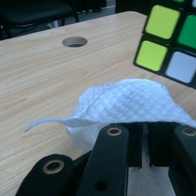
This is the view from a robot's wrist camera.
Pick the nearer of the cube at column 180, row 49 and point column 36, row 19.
The cube at column 180, row 49
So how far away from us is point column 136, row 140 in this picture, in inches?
3.0 inches
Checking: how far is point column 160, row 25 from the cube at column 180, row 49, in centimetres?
1.7 centimetres
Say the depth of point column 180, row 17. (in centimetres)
8.5 centimetres
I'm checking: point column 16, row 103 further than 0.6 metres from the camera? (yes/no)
No
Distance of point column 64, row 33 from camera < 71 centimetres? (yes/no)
Yes
